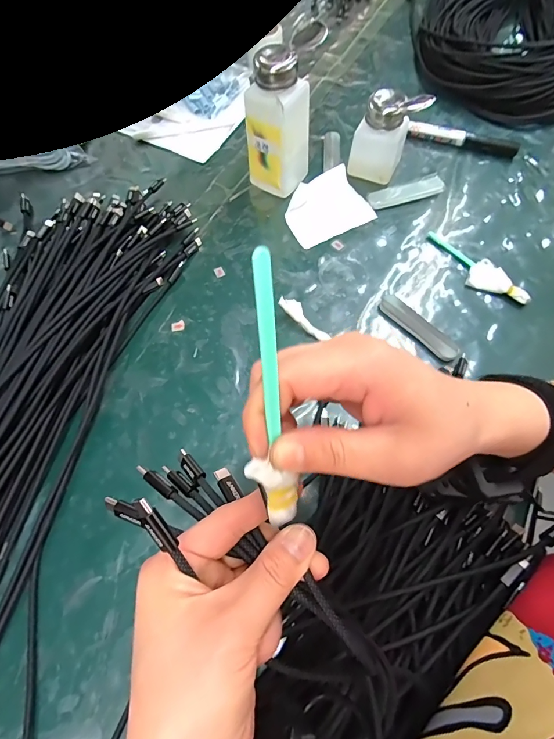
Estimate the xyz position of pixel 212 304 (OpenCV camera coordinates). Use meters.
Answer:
(-0.066, -0.066, 0.369)

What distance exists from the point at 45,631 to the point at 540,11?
97.5 cm

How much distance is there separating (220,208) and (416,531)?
380 millimetres

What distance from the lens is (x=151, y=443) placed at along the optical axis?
31.2 cm

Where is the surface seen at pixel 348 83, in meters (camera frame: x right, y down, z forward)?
(0.101, -0.407, 0.519)

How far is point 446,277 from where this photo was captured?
36.9cm

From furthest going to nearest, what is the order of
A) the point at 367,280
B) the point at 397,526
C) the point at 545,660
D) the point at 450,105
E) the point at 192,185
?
the point at 450,105, the point at 192,185, the point at 367,280, the point at 397,526, the point at 545,660

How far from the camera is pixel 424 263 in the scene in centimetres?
38.0

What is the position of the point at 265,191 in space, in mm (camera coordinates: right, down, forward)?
(-13, -210, 429)

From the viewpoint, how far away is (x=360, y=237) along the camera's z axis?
39.7cm

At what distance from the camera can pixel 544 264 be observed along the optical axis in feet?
1.234

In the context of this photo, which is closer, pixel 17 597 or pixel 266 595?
pixel 266 595

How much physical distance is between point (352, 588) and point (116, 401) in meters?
0.245

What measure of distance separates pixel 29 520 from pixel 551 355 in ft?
1.541

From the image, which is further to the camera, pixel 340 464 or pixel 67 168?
pixel 67 168

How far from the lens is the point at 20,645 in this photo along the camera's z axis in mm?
255

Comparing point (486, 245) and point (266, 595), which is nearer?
point (266, 595)

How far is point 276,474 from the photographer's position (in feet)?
0.495

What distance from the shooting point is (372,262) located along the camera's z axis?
0.383m

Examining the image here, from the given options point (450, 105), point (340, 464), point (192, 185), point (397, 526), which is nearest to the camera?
point (340, 464)

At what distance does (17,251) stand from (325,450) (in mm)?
424

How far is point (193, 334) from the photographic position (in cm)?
35.5

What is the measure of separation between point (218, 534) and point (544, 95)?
629 mm
